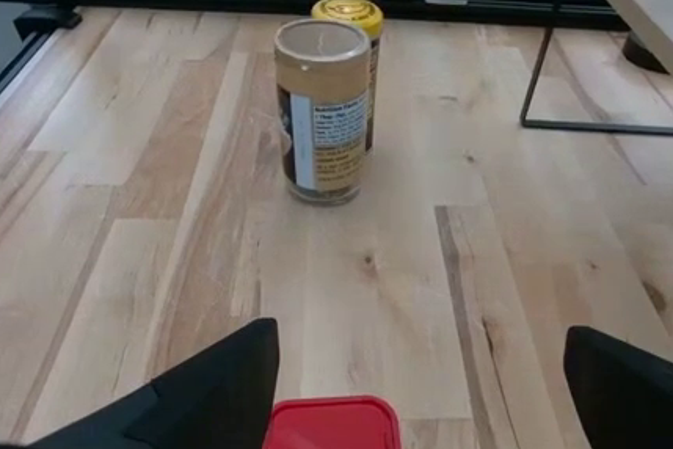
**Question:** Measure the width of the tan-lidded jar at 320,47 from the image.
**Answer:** 2.1 in.

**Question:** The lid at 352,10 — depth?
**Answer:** 13.4 in.

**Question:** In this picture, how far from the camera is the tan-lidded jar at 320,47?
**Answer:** 12.0 in.

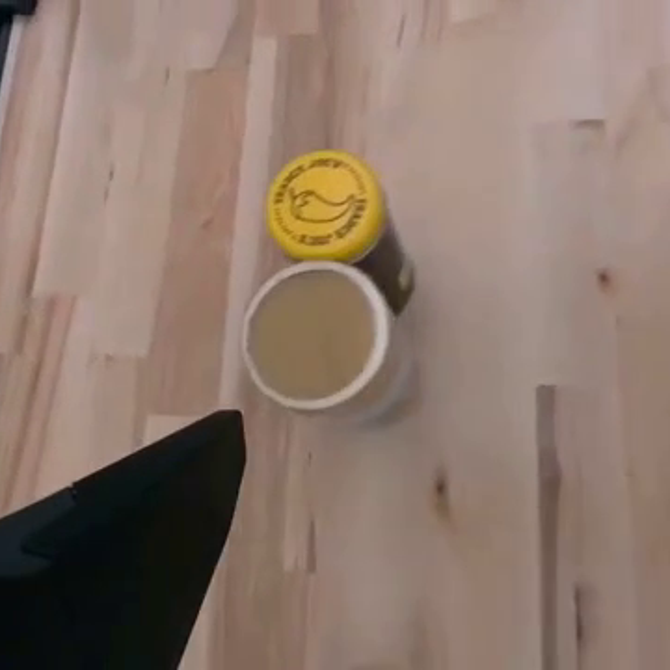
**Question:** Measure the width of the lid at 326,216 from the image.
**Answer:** 1.8 in.

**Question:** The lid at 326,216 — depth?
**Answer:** 9.4 in.

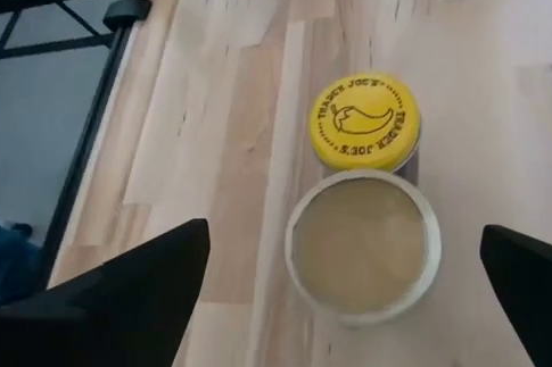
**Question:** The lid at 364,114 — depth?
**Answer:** 6.2 in.

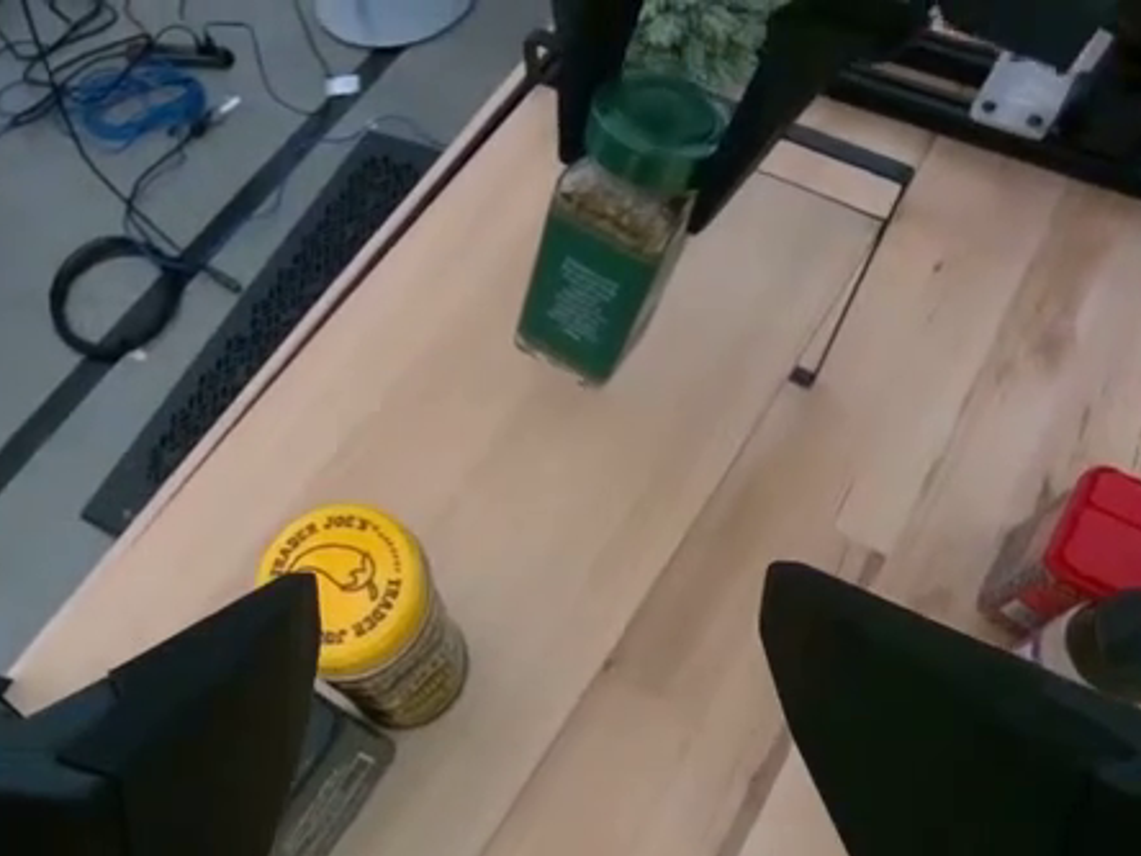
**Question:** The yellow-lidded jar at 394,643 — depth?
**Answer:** 9.0 in.

